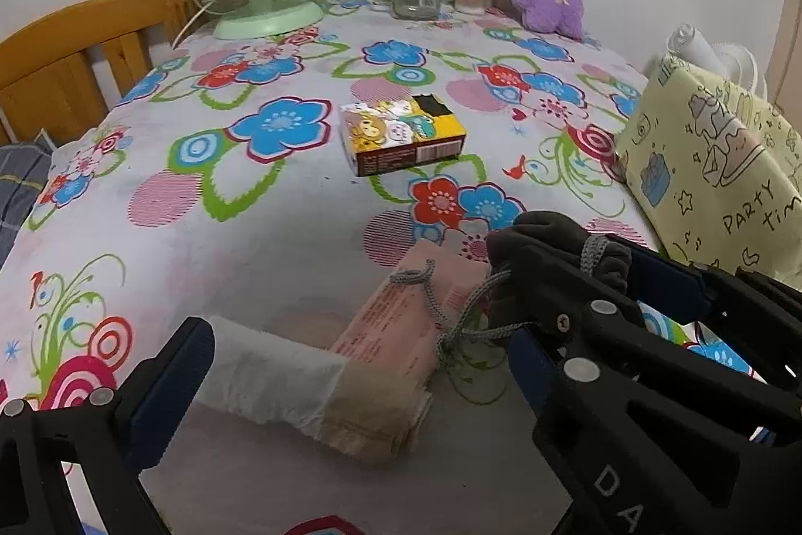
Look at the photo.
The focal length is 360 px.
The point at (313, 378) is 2cm above the table.
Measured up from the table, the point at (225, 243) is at 0cm.
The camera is 14cm above the table.
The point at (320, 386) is 2cm above the table.
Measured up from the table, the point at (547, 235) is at 5cm.
